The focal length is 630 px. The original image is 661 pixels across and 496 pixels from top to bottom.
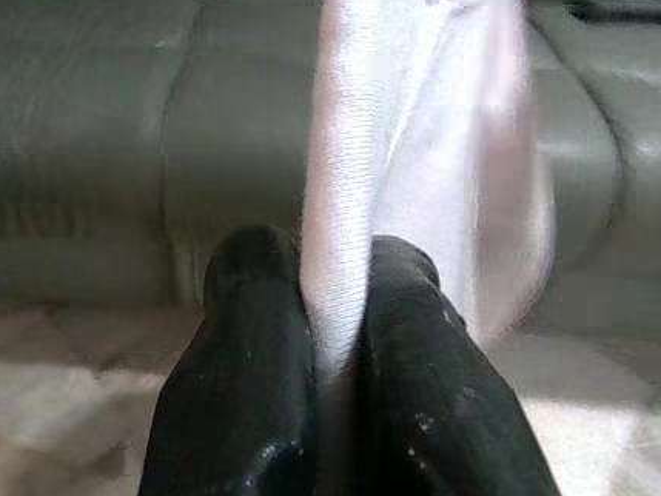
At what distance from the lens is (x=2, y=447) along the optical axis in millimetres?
829

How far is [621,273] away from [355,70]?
0.938 metres

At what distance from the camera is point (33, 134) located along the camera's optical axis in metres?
0.690

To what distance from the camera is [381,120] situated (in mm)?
75

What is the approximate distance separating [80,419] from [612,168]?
78.0 centimetres

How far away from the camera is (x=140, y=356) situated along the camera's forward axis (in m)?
0.940

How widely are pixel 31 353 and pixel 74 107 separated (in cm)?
42.6

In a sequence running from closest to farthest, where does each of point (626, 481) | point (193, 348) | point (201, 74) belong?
point (193, 348) < point (201, 74) < point (626, 481)

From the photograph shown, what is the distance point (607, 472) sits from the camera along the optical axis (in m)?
0.944

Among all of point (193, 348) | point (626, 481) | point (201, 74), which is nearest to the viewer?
point (193, 348)

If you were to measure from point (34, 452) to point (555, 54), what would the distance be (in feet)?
3.043

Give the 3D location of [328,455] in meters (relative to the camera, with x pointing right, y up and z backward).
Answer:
(0.000, -0.022, -0.069)

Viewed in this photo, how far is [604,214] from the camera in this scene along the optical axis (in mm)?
809

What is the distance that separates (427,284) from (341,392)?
0.051 feet

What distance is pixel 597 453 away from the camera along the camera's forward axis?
96.0cm

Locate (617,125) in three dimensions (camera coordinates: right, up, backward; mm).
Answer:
(354, 153, -805)

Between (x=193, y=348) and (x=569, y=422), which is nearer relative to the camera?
(x=193, y=348)

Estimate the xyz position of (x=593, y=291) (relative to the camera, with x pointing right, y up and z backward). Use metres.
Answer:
(0.382, -0.063, -0.953)

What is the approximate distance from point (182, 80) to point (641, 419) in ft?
2.766

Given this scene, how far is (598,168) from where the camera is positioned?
2.565 feet

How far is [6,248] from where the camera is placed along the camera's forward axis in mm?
812

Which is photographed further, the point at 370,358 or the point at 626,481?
the point at 626,481

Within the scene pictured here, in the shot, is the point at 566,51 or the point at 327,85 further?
the point at 566,51
